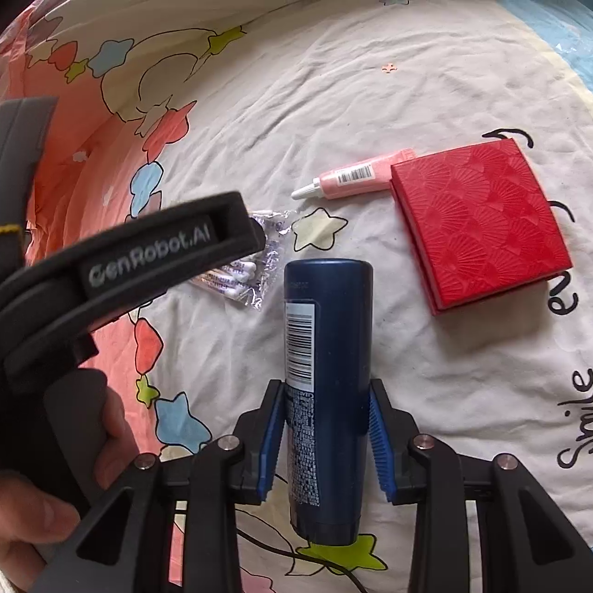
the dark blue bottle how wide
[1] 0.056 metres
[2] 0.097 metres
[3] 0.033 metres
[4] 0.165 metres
[3] 0.033 metres
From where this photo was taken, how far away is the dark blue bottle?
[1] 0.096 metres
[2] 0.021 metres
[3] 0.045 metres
[1] 0.096 metres
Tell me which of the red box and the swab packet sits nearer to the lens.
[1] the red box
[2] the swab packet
[1] the red box
